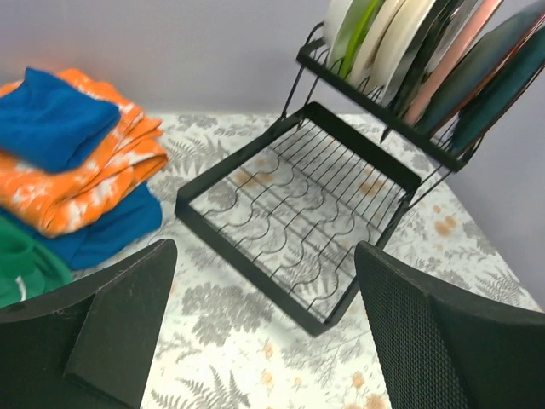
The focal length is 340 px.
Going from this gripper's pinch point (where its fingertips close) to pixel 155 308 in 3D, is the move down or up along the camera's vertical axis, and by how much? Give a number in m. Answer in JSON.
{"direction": "down", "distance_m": 0.020}

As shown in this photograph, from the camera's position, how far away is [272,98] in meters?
0.742

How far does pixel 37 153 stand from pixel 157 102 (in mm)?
272

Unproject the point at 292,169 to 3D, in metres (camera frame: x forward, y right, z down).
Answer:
(0.651, 0.052, -0.075)

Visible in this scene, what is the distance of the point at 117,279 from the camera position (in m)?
0.097

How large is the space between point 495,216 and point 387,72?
545 mm

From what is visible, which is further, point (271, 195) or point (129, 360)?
point (271, 195)

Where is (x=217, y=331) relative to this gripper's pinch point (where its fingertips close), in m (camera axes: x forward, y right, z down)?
(0.298, -0.063, 0.149)

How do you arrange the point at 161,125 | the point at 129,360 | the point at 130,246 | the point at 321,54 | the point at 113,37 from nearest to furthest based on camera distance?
the point at 129,360, the point at 321,54, the point at 130,246, the point at 113,37, the point at 161,125

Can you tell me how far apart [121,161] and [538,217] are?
79.8 cm

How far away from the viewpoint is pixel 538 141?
0.662m

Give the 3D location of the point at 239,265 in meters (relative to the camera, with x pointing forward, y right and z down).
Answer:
(0.464, -0.036, 0.080)

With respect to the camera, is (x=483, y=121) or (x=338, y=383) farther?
(x=338, y=383)

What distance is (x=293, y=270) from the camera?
531 mm

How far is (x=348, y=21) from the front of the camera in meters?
0.396

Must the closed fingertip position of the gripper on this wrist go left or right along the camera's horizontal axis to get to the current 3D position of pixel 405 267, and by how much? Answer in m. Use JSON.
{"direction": "right", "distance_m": 0.047}

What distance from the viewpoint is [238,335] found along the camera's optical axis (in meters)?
0.453

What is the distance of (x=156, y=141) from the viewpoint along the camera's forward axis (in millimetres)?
611

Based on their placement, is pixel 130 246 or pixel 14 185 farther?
pixel 130 246

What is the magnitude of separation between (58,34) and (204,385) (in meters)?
0.536

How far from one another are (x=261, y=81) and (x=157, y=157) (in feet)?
0.932

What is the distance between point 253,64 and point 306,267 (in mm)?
404

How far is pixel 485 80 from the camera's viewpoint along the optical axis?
351 millimetres

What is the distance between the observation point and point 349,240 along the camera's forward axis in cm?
59.7

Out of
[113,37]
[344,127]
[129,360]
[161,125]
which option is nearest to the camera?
[129,360]

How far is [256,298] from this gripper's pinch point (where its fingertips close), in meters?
0.361

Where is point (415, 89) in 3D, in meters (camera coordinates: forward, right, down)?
(0.390, 0.176, -0.139)
